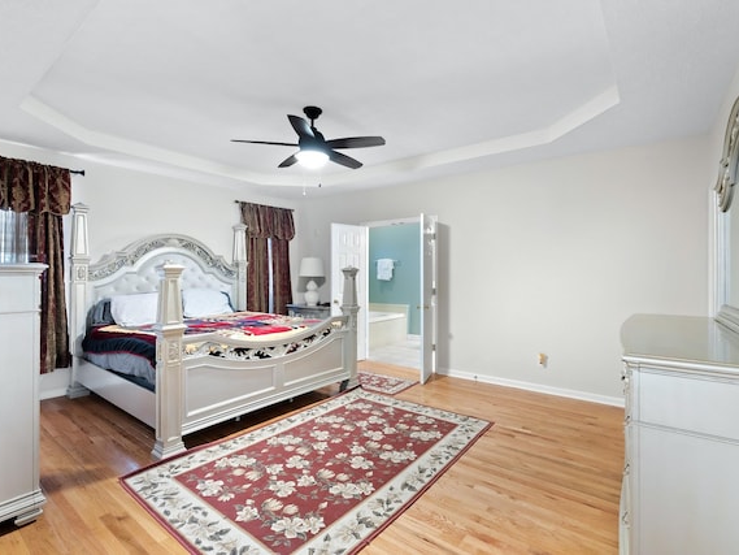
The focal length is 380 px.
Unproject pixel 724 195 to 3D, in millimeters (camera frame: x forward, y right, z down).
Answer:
(1989, 1886, -434)

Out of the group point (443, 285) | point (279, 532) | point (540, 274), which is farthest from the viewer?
point (443, 285)

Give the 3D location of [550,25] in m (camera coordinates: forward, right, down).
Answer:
(1.94, 0.93, -1.30)

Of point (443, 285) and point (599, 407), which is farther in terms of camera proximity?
point (443, 285)

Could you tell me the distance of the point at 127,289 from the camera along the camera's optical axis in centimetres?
416

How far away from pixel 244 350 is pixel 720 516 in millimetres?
2779

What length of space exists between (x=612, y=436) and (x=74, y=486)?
11.6 ft

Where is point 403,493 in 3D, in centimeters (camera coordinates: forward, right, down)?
(210, 19, 119)

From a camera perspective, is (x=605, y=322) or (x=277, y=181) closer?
(x=605, y=322)

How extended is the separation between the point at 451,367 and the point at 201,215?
11.9 feet

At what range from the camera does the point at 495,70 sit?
94.9 inches

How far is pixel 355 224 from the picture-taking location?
5.36m

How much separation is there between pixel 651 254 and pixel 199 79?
382 centimetres

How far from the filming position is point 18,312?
5.97 feet

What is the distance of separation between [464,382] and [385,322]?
92.1 inches

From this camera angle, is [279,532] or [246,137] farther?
[246,137]

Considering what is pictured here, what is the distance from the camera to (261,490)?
2113 millimetres

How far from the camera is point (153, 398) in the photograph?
2707 millimetres

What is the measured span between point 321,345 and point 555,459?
213 cm

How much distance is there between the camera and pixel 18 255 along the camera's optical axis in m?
3.39

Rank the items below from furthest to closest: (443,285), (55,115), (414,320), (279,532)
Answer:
(414,320) → (443,285) → (55,115) → (279,532)

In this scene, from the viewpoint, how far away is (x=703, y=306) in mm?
3067

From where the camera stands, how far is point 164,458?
2.46m
